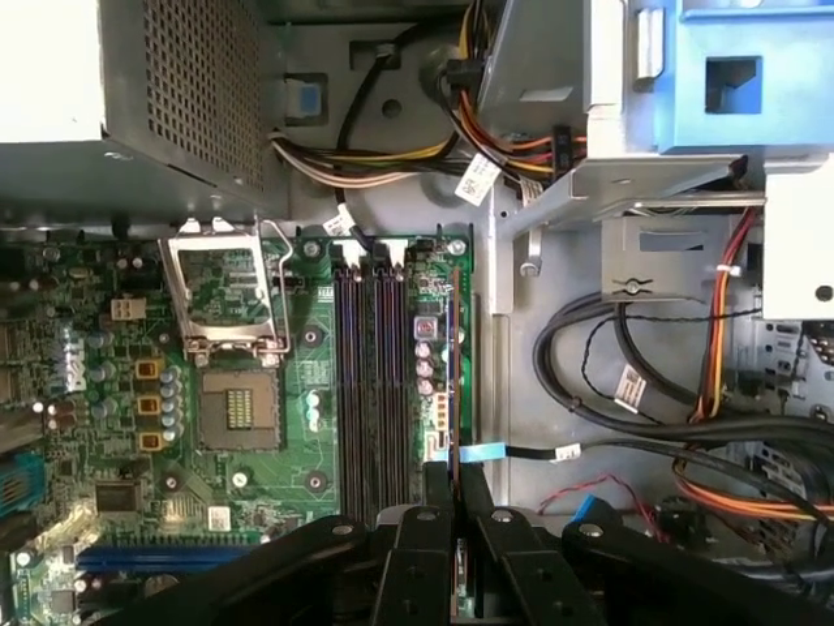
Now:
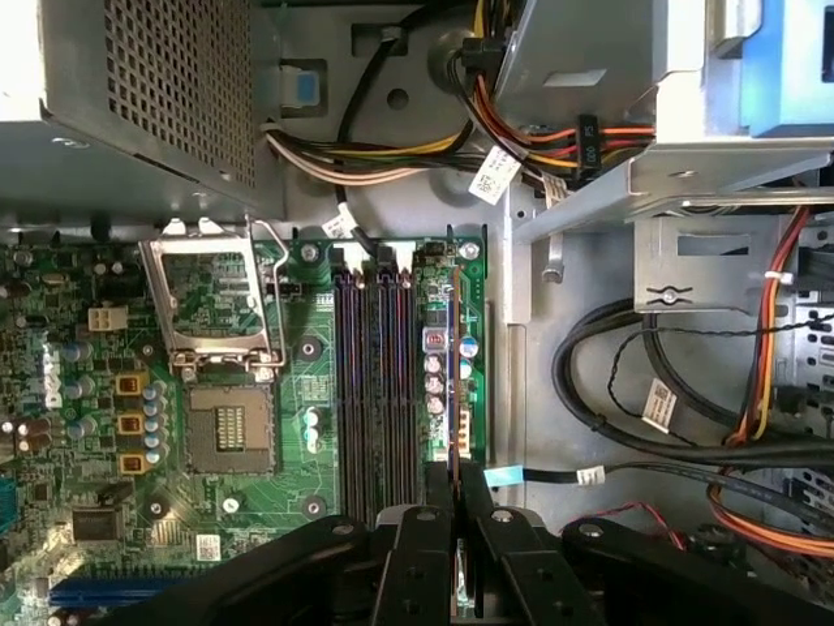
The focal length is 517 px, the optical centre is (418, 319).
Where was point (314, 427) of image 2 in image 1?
[316, 407]
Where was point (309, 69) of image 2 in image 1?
[311, 82]
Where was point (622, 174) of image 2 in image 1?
[567, 181]
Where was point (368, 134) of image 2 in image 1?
[364, 142]
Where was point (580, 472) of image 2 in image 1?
[559, 450]
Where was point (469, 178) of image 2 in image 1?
[456, 181]
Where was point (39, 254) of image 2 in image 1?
[66, 251]
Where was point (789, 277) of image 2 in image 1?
[737, 269]
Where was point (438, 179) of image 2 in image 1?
[429, 182]
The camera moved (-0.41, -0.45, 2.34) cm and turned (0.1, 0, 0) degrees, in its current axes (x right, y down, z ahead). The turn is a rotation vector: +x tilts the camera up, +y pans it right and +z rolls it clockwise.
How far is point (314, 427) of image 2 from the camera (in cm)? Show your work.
Same point in image 1: (316, 407)
Lens distortion: small
Corrected for the turn = (316, 407) rotated by (-0.1, 0, 0) degrees = (316, 408)
Disparity in y = 408 − 427 = -19 px
Pixels from centre = 408 − 319 = 89 px
Depth = (focal length × move down − pixels from centre × move ahead) / disparity = (517 × (-0.45) − 89 × 2.34) / (-19) = (-232.65 − 208.26) / (-19) = -440.91 / (-19) = 23.2 cm
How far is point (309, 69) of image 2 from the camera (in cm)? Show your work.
Same point in image 1: (311, 82)
Lens distortion: small
Corrected for the turn = (311, 82) rotated by (-0.1, 0, 0) degrees = (311, 83)
Disparity in y = 83 − 69 = 14 px
Pixels from centre = 83 − 319 = -236 px
Depth = (focal length × move down − pixels from centre × move ahead) / disparity = (517 × (-0.45) − (-236) × 2.34) / 14 = (-232.65 − (-552.24)) / 14 = 319.59 / 14 = 22.8 cm
